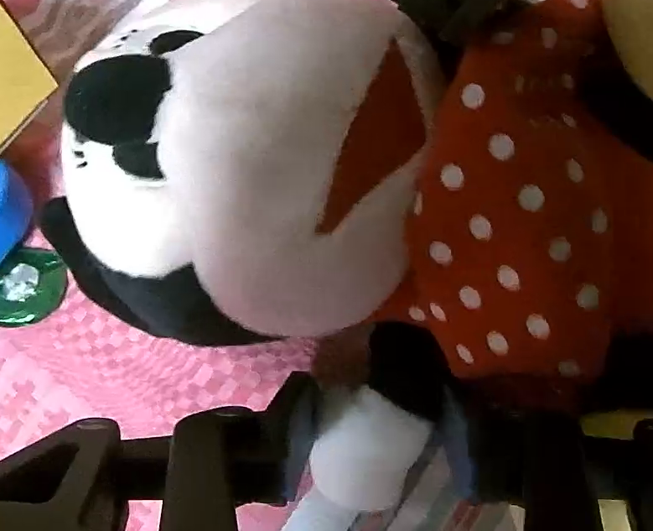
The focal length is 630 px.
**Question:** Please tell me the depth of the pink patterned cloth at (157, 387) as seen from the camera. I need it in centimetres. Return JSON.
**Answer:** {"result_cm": 19.3}

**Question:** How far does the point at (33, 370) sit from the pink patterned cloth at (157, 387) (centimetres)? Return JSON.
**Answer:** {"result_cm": 4.9}

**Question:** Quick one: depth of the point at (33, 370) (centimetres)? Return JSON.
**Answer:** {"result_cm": 20.0}

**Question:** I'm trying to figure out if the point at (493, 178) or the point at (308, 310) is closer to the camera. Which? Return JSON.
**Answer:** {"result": "point at (493, 178)"}

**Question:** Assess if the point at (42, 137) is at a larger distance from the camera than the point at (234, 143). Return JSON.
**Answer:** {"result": true}

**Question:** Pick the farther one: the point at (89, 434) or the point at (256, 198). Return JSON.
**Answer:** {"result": "point at (256, 198)"}

